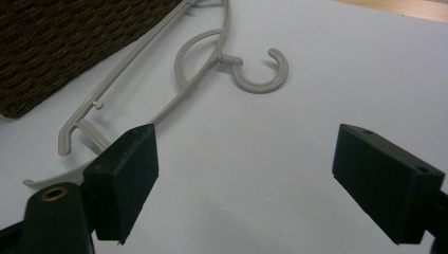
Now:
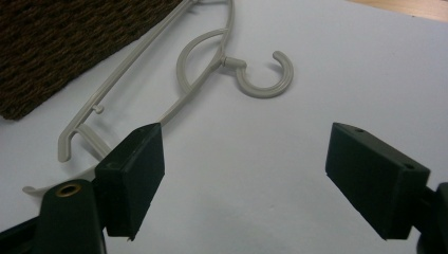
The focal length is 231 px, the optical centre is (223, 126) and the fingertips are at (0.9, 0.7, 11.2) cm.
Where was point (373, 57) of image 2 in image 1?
[366, 54]
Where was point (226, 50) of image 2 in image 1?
[223, 49]
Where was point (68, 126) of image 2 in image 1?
[67, 122]
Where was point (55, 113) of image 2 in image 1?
[55, 111]
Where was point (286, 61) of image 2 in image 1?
[282, 58]
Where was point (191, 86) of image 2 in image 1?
[189, 82]
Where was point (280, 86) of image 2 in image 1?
[275, 81]
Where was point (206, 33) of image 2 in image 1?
[203, 33]
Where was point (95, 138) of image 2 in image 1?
[95, 132]
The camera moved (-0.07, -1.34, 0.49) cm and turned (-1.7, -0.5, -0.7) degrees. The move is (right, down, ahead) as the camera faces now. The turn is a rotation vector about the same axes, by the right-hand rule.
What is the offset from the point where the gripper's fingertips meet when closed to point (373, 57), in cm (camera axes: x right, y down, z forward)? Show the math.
In image 1: (366, 54)
Lens distortion: small
Without the rotation = (366, 54) rotated by (1.7, 0.5, 0.7) degrees = (371, 48)
Disparity in y = 48 - 57 = -9 px, too small to triangulate
Estimated depth ≈ 27.3 cm
Right of the camera ≈ 17.9 cm
Down from the camera ≈ -8.3 cm
From the fingertips = (right, down, depth) - fingertips = (17.9, -8.3, 27.3) - (0.9, 0.7, 11.2) = (17.0, -9.0, 16.1) cm
Between the fingers? no
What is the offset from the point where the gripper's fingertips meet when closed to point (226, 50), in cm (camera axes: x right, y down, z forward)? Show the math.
In image 1: (223, 49)
Lens distortion: small
Without the rotation = (223, 49) rotated by (1.7, 0.5, 0.7) degrees = (226, 41)
Disparity in y = 41 - 50 = -9 px, too small to triangulate
Estimated depth ≈ 30.5 cm
Right of the camera = (x - centre x) × depth / focal length = (226 - 223) × 30.5 / 231 = 0.4 cm
Down from the camera = (y - centre y) × depth / focal length = (50 - 126) × 30.5 / 231 = -10.0 cm
From the fingertips = (right, down, depth) - fingertips = (0.4, -10.0, 30.5) - (0.9, 0.7, 11.2) = (-0.5, -10.7, 19.3) cm
Between the fingers? no
